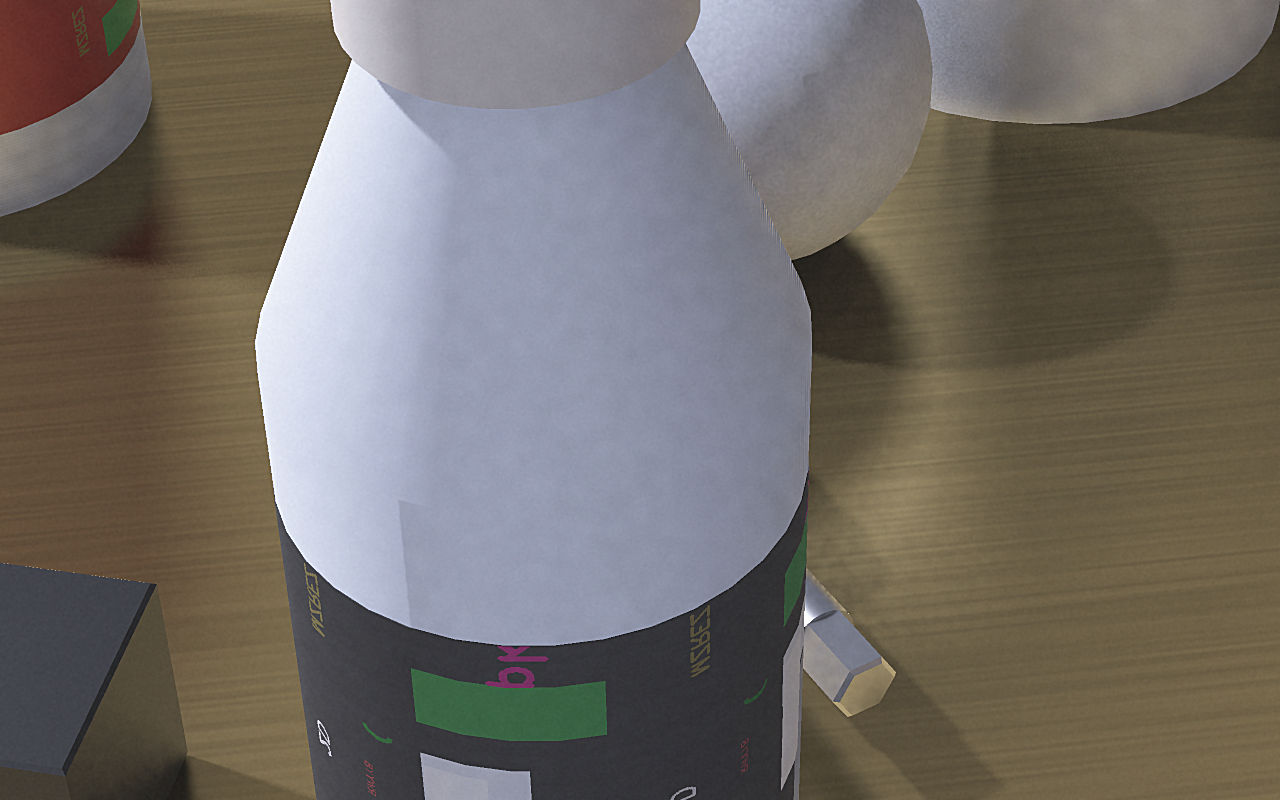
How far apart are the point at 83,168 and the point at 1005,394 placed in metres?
0.153

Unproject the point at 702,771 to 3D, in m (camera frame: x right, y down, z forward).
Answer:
(0.006, 0.034, 0.255)

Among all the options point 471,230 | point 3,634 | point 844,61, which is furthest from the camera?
point 844,61

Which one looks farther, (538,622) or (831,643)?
(831,643)

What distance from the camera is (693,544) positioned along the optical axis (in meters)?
0.236

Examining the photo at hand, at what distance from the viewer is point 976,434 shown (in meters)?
0.396

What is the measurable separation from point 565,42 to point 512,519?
0.136 feet

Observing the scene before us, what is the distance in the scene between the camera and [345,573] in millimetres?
241

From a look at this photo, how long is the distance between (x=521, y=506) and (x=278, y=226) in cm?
21.7

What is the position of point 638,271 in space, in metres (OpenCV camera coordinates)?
(0.000, -0.010, 0.223)

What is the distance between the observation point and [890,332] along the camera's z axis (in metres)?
0.413

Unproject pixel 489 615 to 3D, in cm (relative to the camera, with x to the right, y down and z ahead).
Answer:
(-1.3, 1.8, 23.6)

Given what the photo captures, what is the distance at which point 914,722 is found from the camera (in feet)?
1.161

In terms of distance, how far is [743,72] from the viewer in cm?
38.7

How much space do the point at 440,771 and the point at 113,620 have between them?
88 mm

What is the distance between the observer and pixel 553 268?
22.1 cm

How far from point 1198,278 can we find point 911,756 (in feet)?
0.358

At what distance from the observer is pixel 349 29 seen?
0.217 meters

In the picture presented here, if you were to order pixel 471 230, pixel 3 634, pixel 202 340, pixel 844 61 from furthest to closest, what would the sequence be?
1. pixel 202 340
2. pixel 844 61
3. pixel 3 634
4. pixel 471 230

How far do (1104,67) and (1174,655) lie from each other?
122mm

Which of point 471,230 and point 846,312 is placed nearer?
point 471,230

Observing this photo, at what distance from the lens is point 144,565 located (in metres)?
0.378

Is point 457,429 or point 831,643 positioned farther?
point 831,643
